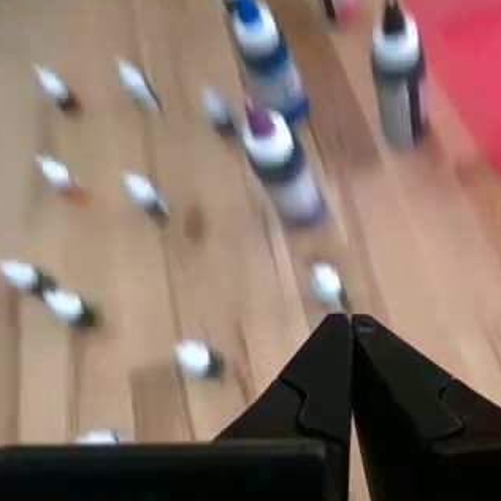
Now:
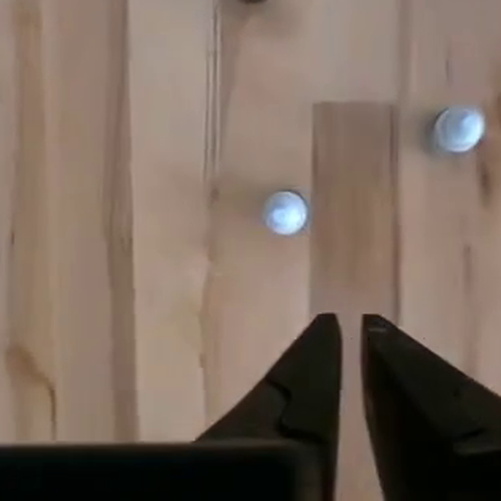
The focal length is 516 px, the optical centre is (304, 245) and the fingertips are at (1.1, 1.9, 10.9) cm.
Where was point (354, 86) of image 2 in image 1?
[150, 355]
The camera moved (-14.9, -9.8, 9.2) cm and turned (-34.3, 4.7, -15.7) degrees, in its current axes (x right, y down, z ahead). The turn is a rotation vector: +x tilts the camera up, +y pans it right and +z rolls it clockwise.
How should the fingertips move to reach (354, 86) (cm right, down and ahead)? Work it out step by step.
Match in image 1: (150, 355)
Lens distortion: small
With the camera's turn undone = (150, 355) rotated by (34.3, -4.7, 15.7) degrees = (106, -24)
Parallax in x = 106 - 354 = -248 px
Pixels from centre = 106 - 304 = -198 px
Depth = (focal length · move right - pixels from centre · move ahead) / parallax = (516 · (-14.9) - (-198) · 9.2) / (-248) = (-7688.4 - (-1821.6)) / (-248) = -5866.8 / (-248) = 23.7 cm
Right of the camera = (x - centre x) · depth / focal length = (354 - 304) · 23.7 / 516 = 2.3 cm
Down from the camera = (y - centre y) · depth / focal length = (86 - 245) · 23.7 / 516 = -7.3 cm
Offset = (right, down, depth) - fingertips = (2.3, -7.3, 23.7) - (1.1, 1.9, 10.9) = (1.2, -9.2, 12.8) cm
Between the fingers? no
